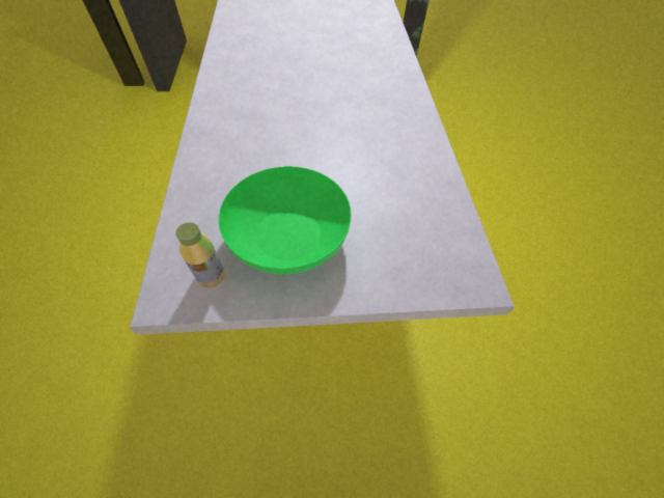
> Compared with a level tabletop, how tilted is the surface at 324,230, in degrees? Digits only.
24
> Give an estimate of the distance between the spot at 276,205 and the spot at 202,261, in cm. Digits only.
19
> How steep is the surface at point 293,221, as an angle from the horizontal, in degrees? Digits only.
0
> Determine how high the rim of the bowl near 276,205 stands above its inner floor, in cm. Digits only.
6
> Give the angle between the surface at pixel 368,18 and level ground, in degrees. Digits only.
0
